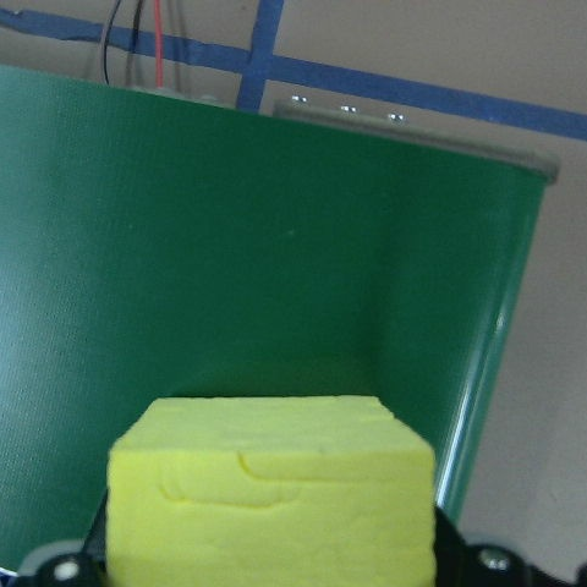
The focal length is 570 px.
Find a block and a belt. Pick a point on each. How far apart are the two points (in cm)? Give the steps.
Block: at (274, 504), depth ≈ 11.3 cm
Belt: at (130, 295), depth ≈ 16.7 cm
Offset in the image plane ≈ 5.6 cm
Depth offset = 16.7 - 11.3 = 5.4 cm
Total distance = sqrt(offset in the image plane^2 + depth offset^2) = sqrt(5.6^2 + 5.4^2) = 7.8 cm
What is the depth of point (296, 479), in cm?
11.3
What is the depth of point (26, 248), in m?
0.17
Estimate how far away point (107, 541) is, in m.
0.12
